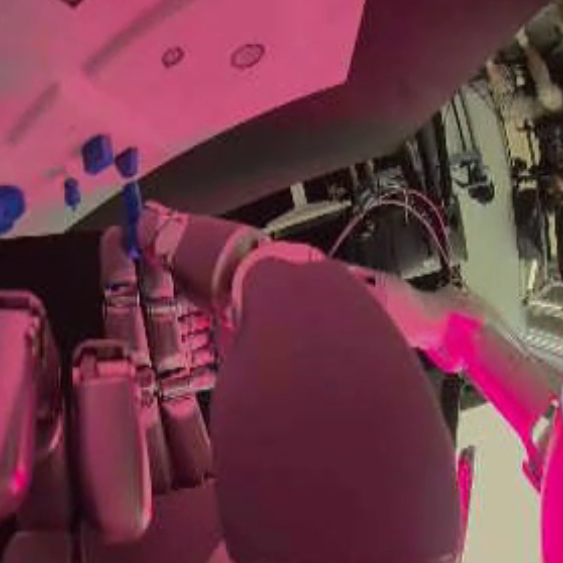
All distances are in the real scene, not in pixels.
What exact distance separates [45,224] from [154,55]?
24.2 centimetres

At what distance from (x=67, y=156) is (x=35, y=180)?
3.8cm

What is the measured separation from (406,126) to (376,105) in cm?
15.7

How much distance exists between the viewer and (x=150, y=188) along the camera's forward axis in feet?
1.03

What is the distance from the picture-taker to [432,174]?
1.838ft

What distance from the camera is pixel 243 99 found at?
0.21 metres

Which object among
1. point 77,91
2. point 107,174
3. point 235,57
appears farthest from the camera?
point 107,174

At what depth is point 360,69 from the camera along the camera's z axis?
232 mm

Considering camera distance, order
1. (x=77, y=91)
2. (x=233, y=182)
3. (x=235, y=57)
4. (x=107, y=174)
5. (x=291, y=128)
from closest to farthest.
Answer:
(x=77, y=91) → (x=235, y=57) → (x=107, y=174) → (x=291, y=128) → (x=233, y=182)

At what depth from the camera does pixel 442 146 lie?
548mm

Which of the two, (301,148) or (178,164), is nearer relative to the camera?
(178,164)

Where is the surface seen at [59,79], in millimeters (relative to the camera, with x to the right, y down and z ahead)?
(-109, -92, 97)

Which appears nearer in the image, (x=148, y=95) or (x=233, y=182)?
(x=148, y=95)

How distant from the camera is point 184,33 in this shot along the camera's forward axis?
0.381 ft

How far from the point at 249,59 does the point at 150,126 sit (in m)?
0.09

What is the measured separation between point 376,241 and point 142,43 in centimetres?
159.4

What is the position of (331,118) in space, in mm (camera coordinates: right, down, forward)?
(69, -165, 328)

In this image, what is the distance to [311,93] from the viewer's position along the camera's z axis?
0.25 metres

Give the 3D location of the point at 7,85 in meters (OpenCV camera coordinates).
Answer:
(-0.126, -0.086, 0.075)

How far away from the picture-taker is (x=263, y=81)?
197 mm

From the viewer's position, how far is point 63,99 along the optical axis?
0.11 metres

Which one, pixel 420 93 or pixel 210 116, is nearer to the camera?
pixel 210 116

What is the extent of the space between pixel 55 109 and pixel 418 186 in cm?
68.8
